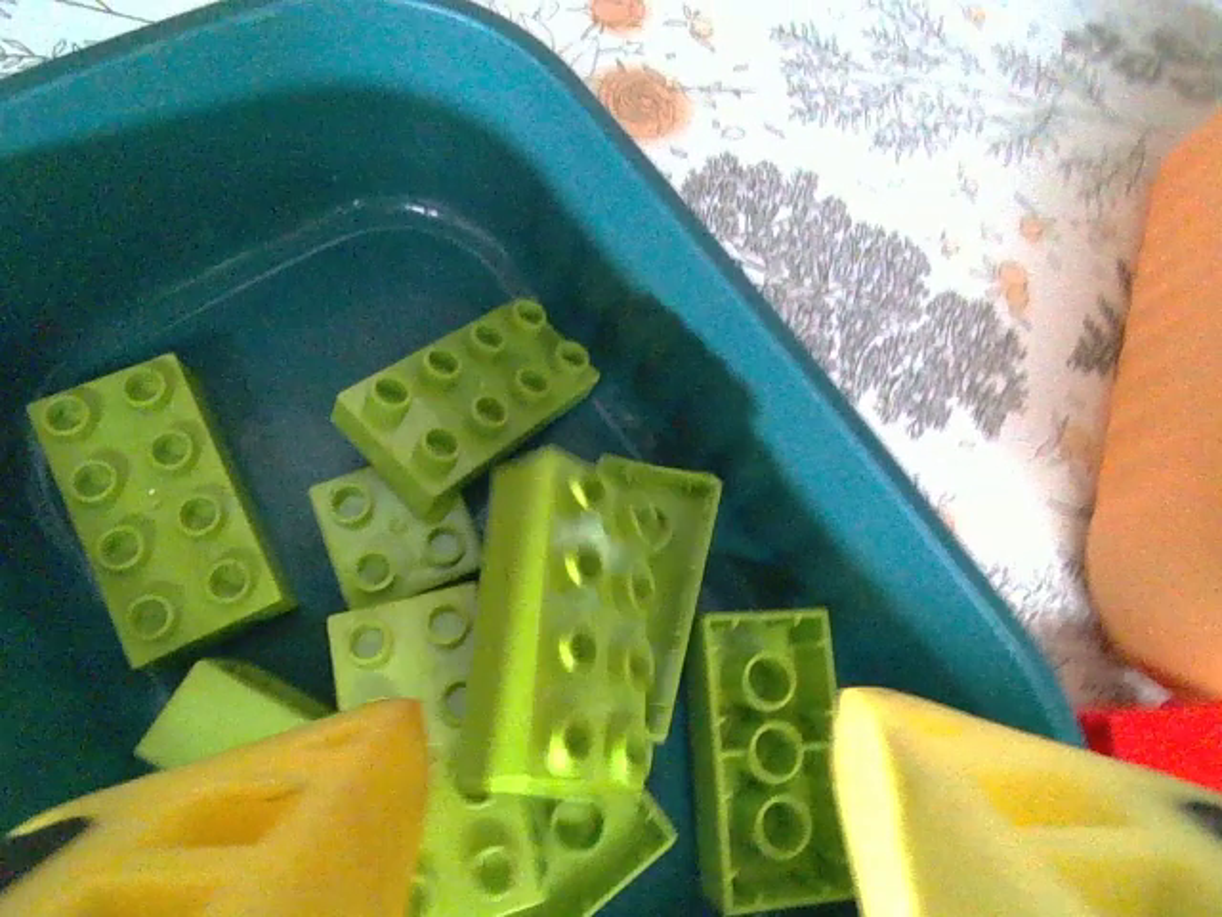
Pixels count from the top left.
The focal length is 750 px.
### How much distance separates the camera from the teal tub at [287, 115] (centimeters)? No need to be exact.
17 centimeters.

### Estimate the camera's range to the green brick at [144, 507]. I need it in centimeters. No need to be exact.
16 centimeters.

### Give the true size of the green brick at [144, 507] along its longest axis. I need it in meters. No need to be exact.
0.06 meters.

